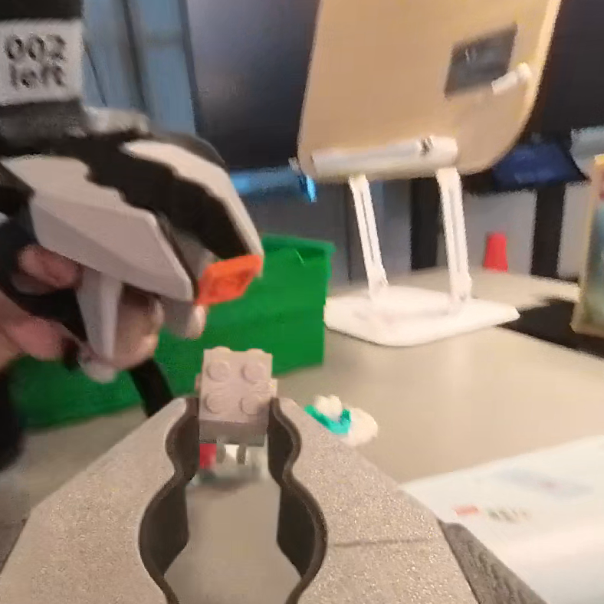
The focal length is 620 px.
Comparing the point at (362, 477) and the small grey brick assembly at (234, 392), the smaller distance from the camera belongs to the point at (362, 477).
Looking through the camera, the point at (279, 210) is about 127.8 inches away.
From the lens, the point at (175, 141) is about 10.3 inches away.
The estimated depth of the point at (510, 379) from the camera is 19.5 inches.
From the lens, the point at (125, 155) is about 9.3 inches away.
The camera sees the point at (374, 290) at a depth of 31.3 inches.
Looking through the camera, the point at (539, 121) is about 74.3 inches away.
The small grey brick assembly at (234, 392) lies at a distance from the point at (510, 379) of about 15.7 inches.
